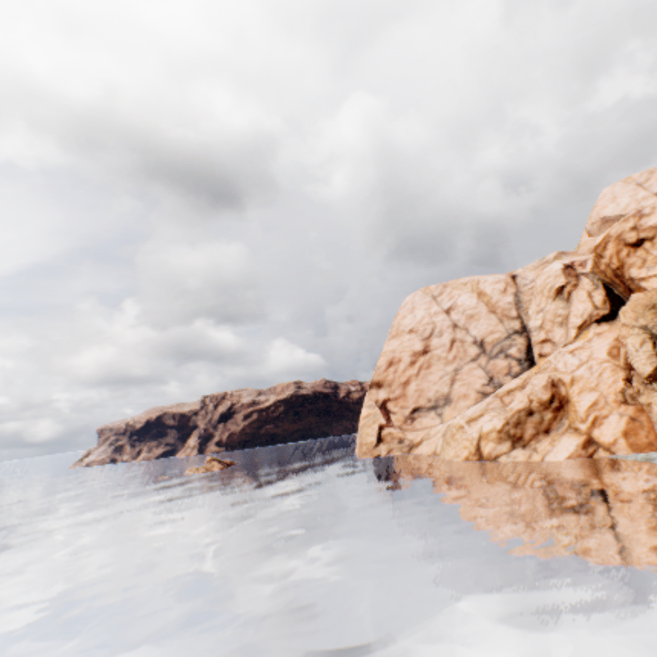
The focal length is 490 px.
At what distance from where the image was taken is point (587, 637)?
47.3 feet

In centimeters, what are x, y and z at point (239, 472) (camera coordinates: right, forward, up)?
(-1279, 7559, -2152)

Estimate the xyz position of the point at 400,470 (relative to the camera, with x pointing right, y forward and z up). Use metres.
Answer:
(8.11, 53.20, -15.47)

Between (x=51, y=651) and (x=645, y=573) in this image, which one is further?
(x=51, y=651)

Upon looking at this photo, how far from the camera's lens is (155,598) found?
975 inches

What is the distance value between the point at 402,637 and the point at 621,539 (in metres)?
12.4

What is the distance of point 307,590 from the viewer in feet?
73.5

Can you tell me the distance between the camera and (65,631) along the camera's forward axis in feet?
73.5

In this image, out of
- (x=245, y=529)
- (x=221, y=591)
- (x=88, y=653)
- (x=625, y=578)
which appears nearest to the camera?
(x=625, y=578)

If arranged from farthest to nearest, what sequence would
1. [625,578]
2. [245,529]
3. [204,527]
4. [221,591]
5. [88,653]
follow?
[204,527], [245,529], [221,591], [88,653], [625,578]

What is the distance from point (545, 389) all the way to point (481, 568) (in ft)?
111

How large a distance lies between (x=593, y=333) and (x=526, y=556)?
41127mm

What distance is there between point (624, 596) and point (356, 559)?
12877 mm

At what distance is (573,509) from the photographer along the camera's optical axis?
28.1 metres

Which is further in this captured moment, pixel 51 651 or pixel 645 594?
pixel 51 651

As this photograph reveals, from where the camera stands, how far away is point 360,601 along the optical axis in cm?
2018

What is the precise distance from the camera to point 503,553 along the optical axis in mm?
22779

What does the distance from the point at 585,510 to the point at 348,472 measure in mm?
33816

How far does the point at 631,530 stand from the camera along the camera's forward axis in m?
22.8

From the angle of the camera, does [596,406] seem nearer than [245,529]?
No

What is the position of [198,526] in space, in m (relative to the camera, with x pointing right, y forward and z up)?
(-10.01, 40.39, -15.61)

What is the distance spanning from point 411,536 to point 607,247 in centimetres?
4530

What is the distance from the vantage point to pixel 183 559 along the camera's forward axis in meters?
31.0
